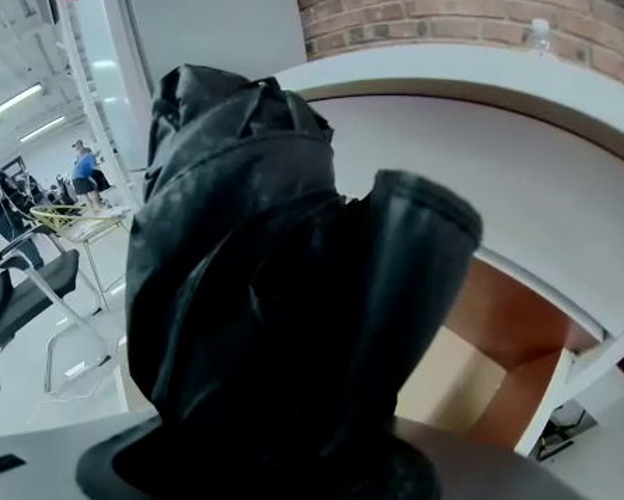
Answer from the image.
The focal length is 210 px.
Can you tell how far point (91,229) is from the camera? The distance between the camera and point (91,229) comes out to 26.7 in.
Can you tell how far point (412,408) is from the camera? The distance between the camera and point (412,408) comes out to 7.2 in.
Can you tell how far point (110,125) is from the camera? The distance between the camera and point (110,125) comes out to 20.2 in.
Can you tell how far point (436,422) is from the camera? The distance between the camera and point (436,422) comes out to 6.6 in.
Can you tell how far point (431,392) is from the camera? The distance between the camera and point (431,392) comes out to 7.4 in.
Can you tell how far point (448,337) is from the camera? The distance between the camera and point (448,337) comes out to 8.6 in.
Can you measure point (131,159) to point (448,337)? distance from point (131,159) to point (448,337) is roughly 32.3 in
